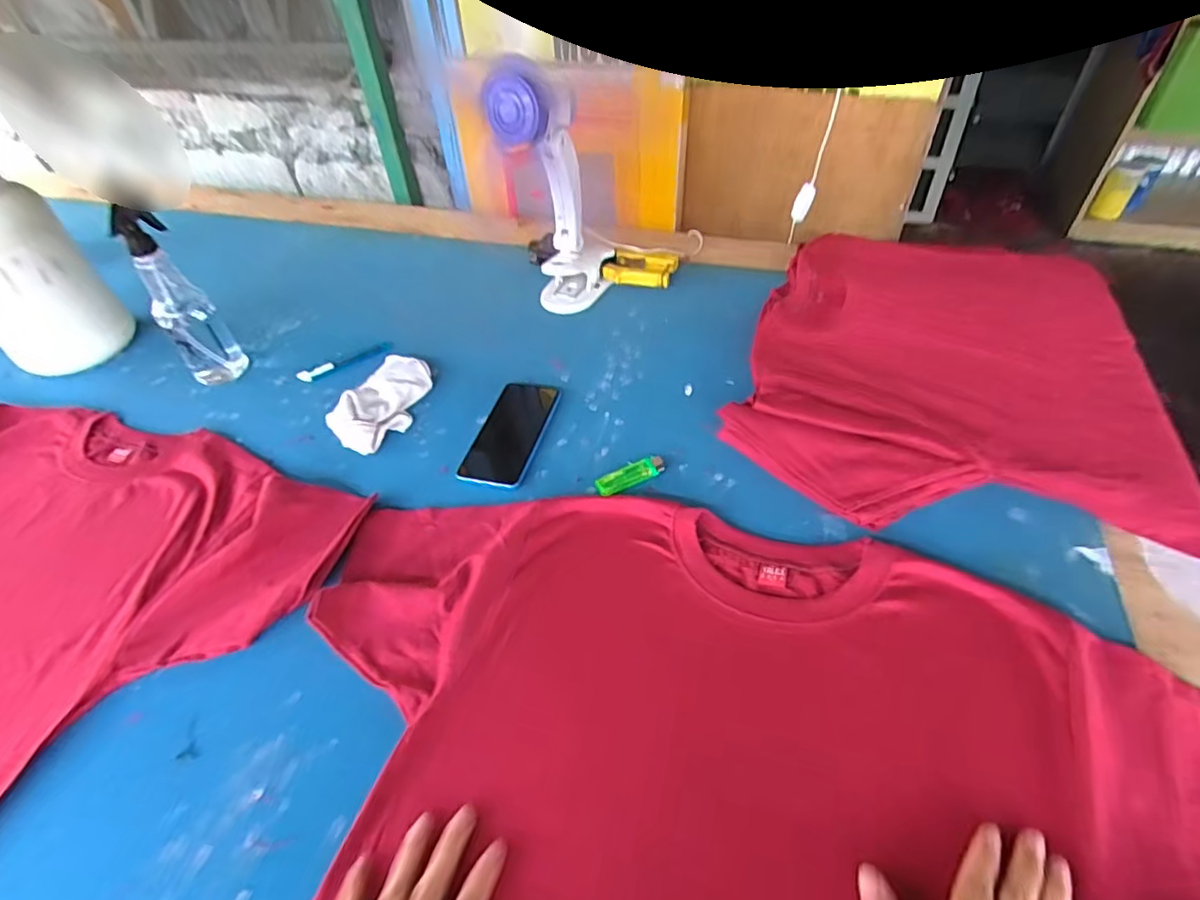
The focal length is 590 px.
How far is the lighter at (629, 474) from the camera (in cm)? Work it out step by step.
Opposite edges: (594, 492), (664, 460)
Physical span parallel to the image plane ~ 8.4 cm
Apparent span = sqrt((664 - 594)**2 + (492 - 460)**2) = 77 px
Depth = focal length * physical span / apparent span = 590 * 8.4 / 77 = 64.4 cm
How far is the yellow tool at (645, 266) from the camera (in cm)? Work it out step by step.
Opposite edges: (601, 265), (676, 271)
Physical span parallel to the image plane ~ 11.6 cm
Apparent span = sqrt((676 - 601)**2 + (271 - 265)**2) = 75 px
Depth = focal length * physical span / apparent span = 590 * 11.6 / 75 = 91.3 cm
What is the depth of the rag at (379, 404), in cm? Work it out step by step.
Opposite edges: (339, 442), (430, 365)
Physical span parallel to the image plane ~ 14.9 cm
Apparent span = sqrt((430 - 339)**2 + (442 - 365)**2) = 119 px
Depth = focal length * physical span / apparent span = 590 * 14.9 / 119 = 73.9 cm
